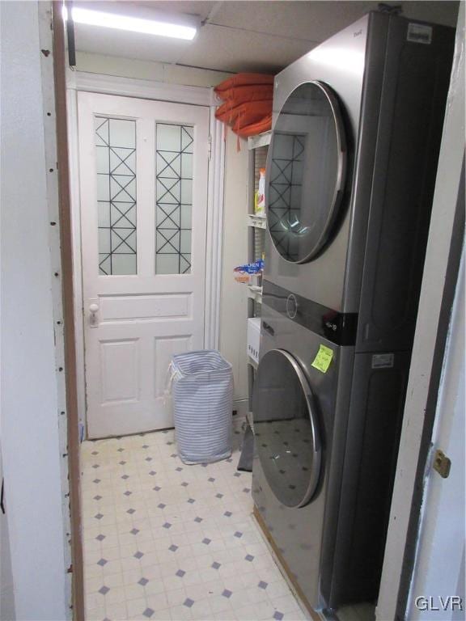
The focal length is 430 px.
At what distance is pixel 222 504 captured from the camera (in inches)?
86.1

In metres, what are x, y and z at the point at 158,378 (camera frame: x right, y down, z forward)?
(-0.48, 0.44, 2.81)

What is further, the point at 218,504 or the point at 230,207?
the point at 230,207

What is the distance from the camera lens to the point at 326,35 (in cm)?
197

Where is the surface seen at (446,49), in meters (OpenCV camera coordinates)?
(0.60, -0.73, 1.21)

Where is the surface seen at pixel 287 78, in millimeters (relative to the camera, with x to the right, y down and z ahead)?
(200, -851, 1591)

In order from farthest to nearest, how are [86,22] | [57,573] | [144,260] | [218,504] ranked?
[144,260], [218,504], [86,22], [57,573]

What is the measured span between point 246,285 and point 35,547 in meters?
2.26

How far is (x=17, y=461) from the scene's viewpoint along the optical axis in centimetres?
64

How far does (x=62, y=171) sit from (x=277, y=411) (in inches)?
51.5

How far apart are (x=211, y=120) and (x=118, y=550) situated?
2309 millimetres

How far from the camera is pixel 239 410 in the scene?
2967 mm

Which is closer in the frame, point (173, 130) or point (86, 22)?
point (86, 22)

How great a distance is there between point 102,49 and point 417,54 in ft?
5.63

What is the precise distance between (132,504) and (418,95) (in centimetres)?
210

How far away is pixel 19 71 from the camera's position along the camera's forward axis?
1.79 feet

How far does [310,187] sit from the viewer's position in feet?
4.70

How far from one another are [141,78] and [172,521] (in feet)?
7.63

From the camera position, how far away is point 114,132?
8.04ft

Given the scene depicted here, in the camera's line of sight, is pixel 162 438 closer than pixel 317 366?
No

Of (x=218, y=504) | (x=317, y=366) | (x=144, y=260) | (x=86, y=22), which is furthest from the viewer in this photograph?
(x=144, y=260)

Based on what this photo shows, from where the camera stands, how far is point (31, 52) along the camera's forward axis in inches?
21.5

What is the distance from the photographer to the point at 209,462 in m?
2.53
